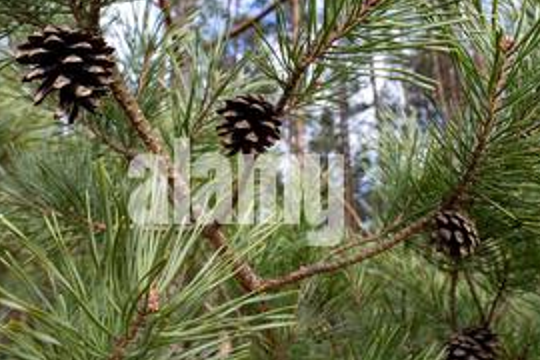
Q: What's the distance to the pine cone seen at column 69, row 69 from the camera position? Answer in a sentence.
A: That's 31 cm.
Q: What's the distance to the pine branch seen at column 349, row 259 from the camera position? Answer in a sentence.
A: That's 39 cm.
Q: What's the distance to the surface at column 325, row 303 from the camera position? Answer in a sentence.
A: That's 52 cm.
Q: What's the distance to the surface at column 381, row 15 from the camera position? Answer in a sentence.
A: That's 32 cm.
